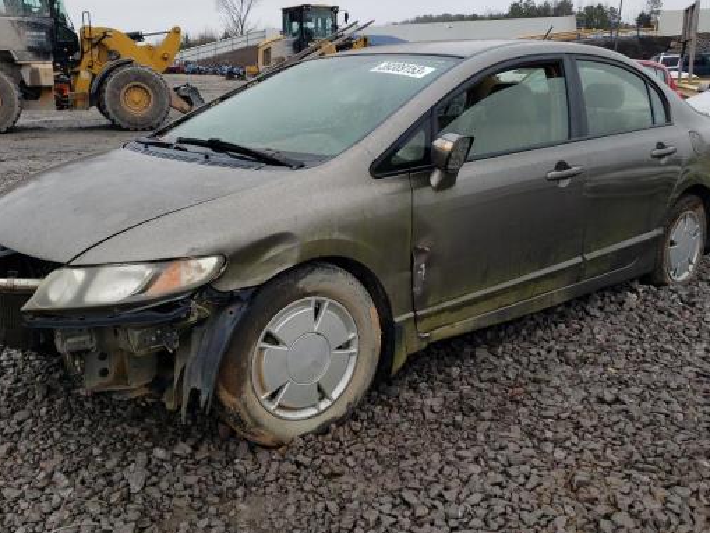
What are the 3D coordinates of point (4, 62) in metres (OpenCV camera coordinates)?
(-6.71, -3.92, 13.28)

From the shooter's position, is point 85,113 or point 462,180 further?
point 85,113

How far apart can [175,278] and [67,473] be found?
2.84 feet

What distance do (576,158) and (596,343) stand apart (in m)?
0.96

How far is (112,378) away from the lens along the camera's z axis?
2410 millimetres

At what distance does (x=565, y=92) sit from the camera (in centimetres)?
358

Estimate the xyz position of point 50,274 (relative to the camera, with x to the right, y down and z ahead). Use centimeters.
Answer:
(-102, 3, 236)

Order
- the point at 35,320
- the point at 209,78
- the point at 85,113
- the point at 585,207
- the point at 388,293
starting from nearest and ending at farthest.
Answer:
the point at 35,320 < the point at 388,293 < the point at 585,207 < the point at 85,113 < the point at 209,78

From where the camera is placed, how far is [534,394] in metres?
3.13

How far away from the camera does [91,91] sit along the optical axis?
13.8m

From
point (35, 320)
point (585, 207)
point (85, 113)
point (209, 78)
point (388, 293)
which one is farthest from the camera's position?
point (209, 78)

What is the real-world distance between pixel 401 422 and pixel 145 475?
1.01m

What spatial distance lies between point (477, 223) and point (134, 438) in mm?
1658

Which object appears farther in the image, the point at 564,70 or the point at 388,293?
the point at 564,70

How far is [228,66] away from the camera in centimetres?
4322

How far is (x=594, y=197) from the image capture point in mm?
3569

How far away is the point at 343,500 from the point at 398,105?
1608 millimetres

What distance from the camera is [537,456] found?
267cm

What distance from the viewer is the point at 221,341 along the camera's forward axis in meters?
2.38

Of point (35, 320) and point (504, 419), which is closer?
point (35, 320)

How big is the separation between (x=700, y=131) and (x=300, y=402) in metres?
3.16

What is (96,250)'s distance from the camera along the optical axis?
235 cm

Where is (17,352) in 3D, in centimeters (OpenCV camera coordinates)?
(-164, 42, 342)
